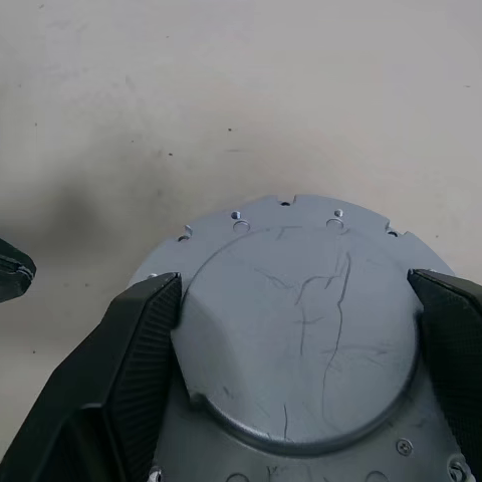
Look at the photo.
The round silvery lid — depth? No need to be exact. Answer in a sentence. I'd say 9 cm.
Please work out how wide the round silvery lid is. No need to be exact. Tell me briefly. 7 cm wide.
